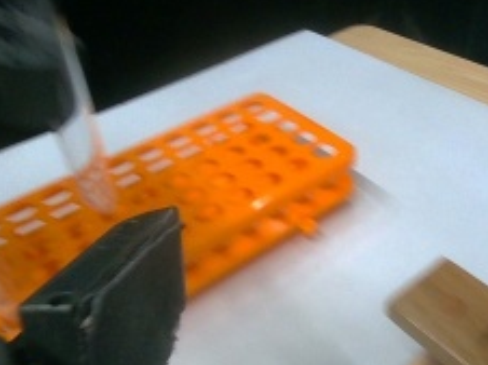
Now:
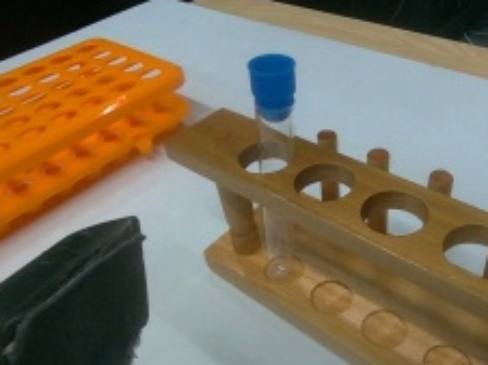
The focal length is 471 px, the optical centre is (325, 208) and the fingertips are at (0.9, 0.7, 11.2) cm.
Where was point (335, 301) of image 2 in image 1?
out of view
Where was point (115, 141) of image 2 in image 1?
[280, 220]
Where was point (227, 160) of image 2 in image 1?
[467, 347]
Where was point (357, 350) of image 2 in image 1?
out of view
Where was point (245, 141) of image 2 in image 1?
[482, 320]
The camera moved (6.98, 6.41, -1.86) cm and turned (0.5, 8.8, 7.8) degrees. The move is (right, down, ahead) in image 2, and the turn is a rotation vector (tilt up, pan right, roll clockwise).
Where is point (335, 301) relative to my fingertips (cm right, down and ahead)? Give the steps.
Match in image 1: out of view, so can't triangulate
Depth by eye ≈ 21.9 cm
Right of the camera = (x - centre x) * depth / focal length = (335 - 325) * 21.9 / 471 = 0.5 cm
Down from the camera = (y - centre y) * depth / focal length = (301 - 208) * 21.9 / 471 = 4.3 cm
Offset = (right, down, depth) - fingertips = (0.5, 4.3, 21.9) - (0.9, 0.7, 11.2) = (-0.4, 3.6, 10.7) cm
If I closed now, would that point be between the fingertips? no
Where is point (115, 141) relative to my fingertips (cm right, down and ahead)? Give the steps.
Match in image 1: (280, 220)
Lens distortion: small
With the camera's turn undone = (280, 220) rotated by (-0.5, -8.8, -7.8) degrees = (208, 236)
Parallax in y = 236 - 141 = 95 px
Pixels from centre = 236 - 208 = 28 px
Depth = (focal length * move down - pixels from centre * move ahead) / parallax = (471 * 6.41 - 28 * (-1.86)) / 95 = (3019.11 - (-52.08)) / 95 = 3071.19 / 95 = 32.3 cm
Right of the camera = (x - centre x) * depth / focal length = (115 - 325) * 32.3 / 471 = -14.4 cm
Down from the camera = (y - centre y) * depth / focal length = (141 - 208) * 32.3 / 471 = -4.6 cm
Offset = (right, down, depth) - fingertips = (-14.4, -4.6, 32.3) - (0.9, 0.7, 11.2) = (-15.3, -5.3, 21.1) cm
If I closed now, would that point be between the fingertips? no
